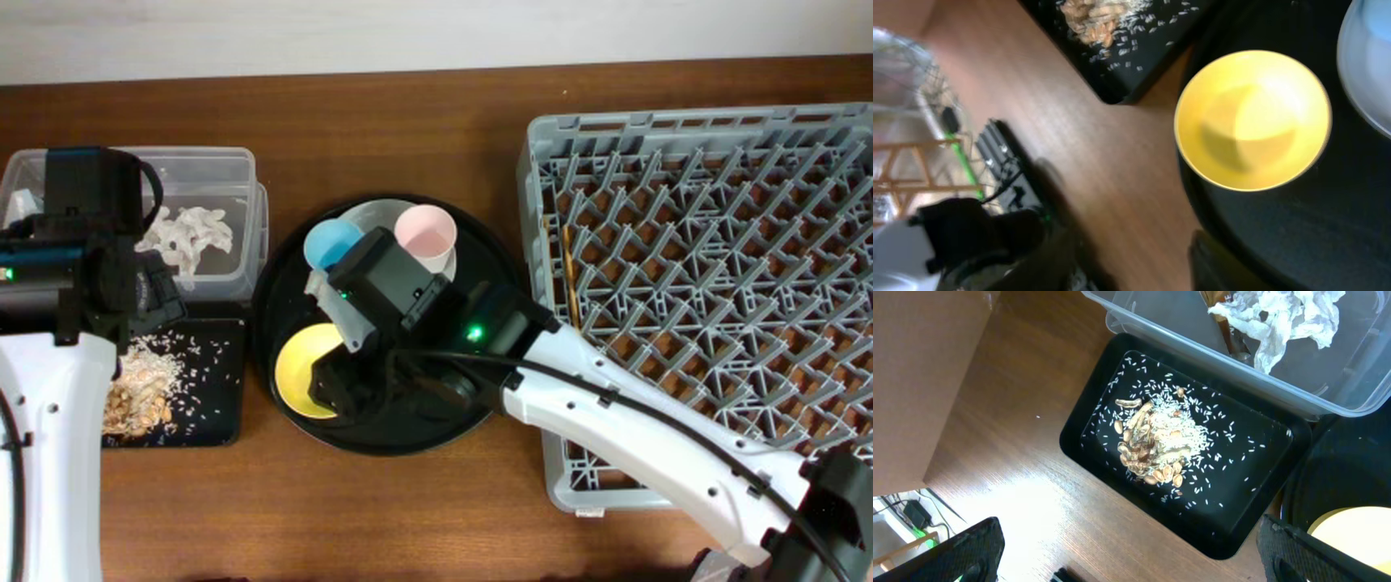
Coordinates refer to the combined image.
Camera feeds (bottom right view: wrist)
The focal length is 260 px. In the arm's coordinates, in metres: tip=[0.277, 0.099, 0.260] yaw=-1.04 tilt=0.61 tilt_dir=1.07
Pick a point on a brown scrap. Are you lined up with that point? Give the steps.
Brown scrap: pixel (1224, 328)
Where the gripper would land if lowered vertically: (1200, 474)
Offset right in the picture ≈ 0.033 m
Offset up in the picture ≈ 0.177 m
Picture right, in the arm's axes = (cos(yaw), sin(yaw)) = (cos(-1.04), sin(-1.04)) = (0.506, -0.862)
Picture up, in the arm's axes = (-sin(yaw), cos(yaw)) = (0.862, 0.506)
Move = offset right * picture right + offset up * picture up = 0.033 * (0.506, -0.862) + 0.177 * (0.862, 0.506) = (0.169, 0.061) m
New position = tip + move = (0.277, 0.099) + (0.169, 0.061) = (0.446, 0.160) m
Distance to move = sqrt(0.169^2 + 0.061^2) = 0.180 m
Lined up (within 0.02 m)? 0.180 >= 0.02, so no
